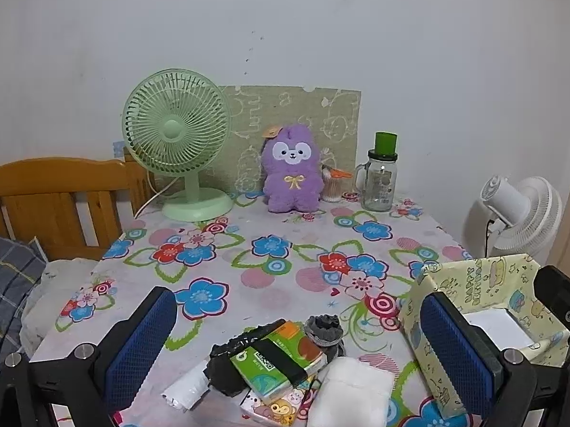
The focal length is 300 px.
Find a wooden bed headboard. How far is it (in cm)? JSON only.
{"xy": [50, 217], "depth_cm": 72.0}
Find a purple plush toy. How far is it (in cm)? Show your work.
Pixel: (292, 154)
Opposite edges: (265, 170), (320, 167)
Size in pixels = sqrt((320 - 265)^2 + (170 - 167)^2) = 55 px
Actual size ≈ 13.2 cm
Distance = focal length * actual size / size in pixels = 300 * 13.2 / 55 = 72.0 cm
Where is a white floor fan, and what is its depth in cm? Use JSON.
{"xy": [526, 210], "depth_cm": 69.0}
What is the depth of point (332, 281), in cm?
44.5
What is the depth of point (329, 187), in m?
0.737
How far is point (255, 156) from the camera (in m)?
0.771
